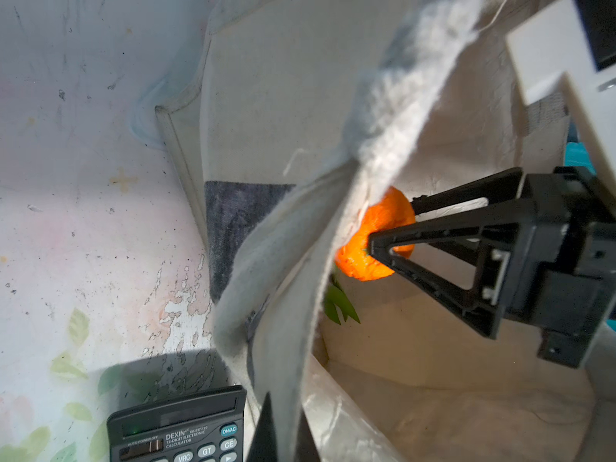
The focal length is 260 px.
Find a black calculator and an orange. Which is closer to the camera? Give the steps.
Black calculator: pixel (191, 427), depth ≈ 24.7 cm
Orange: pixel (391, 214), depth ≈ 16.3 cm
Compare the depths: 16.3 < 24.7
Closer: orange
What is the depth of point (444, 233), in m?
0.14
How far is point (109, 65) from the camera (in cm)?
25.6
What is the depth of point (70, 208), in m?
0.24
